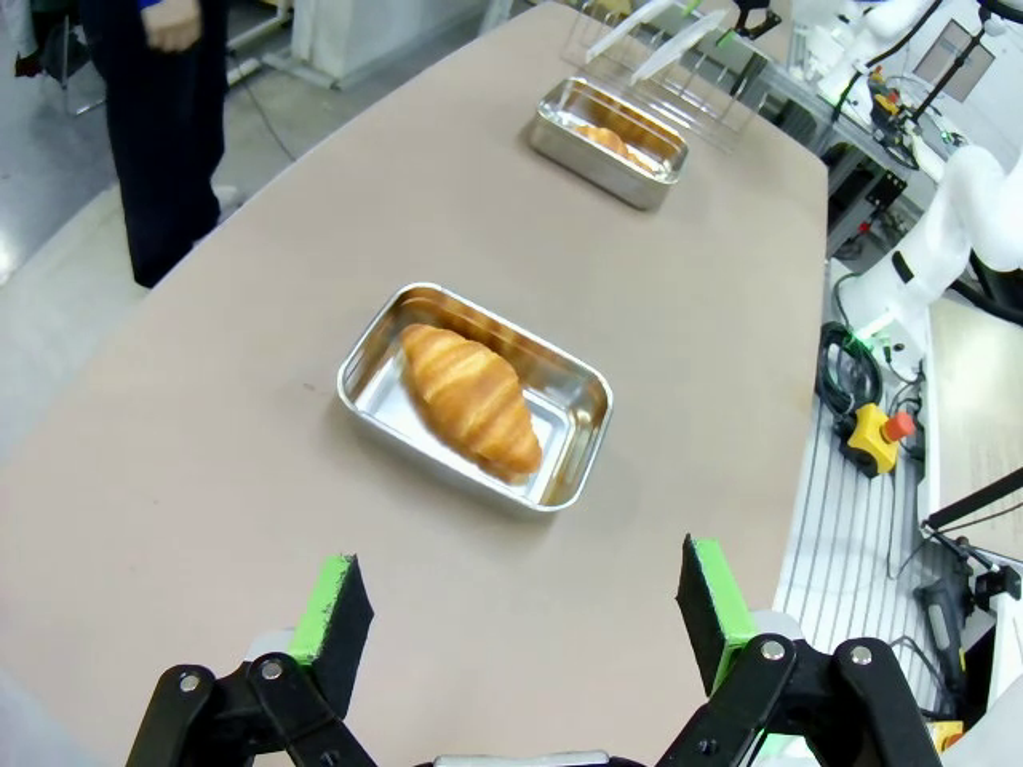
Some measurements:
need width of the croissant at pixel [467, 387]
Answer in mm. Just about 72 millimeters.
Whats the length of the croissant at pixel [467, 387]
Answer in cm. I make the croissant at pixel [467, 387] about 10.8 centimeters.
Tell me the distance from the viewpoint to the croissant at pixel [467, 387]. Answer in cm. That's 41.7 centimeters.
